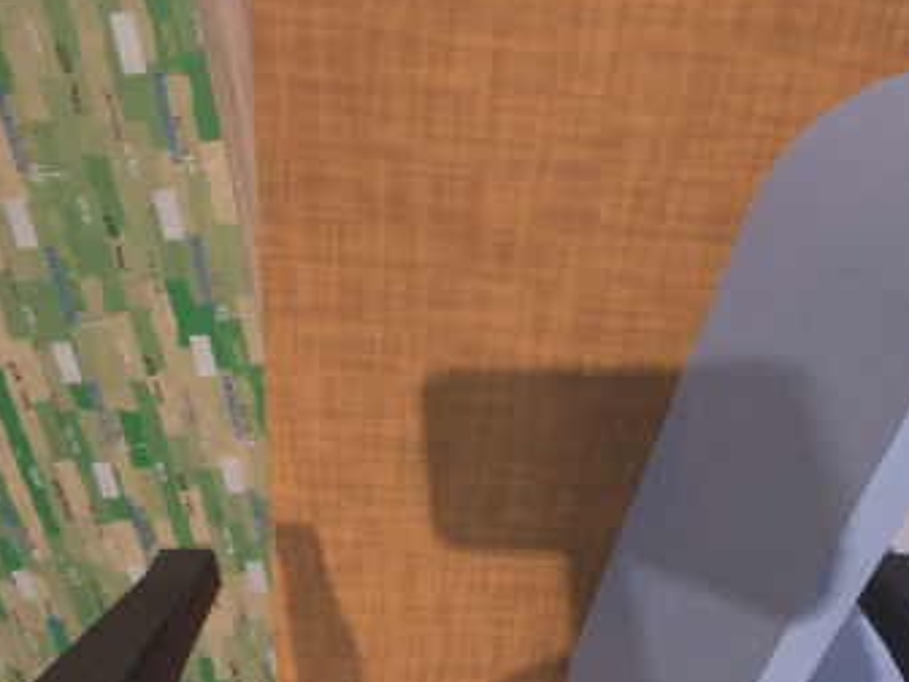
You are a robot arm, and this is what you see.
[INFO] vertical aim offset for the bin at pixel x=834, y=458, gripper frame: up 3.2 cm
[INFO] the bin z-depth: 9.3 cm
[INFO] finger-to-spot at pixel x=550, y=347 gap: 5.0 cm
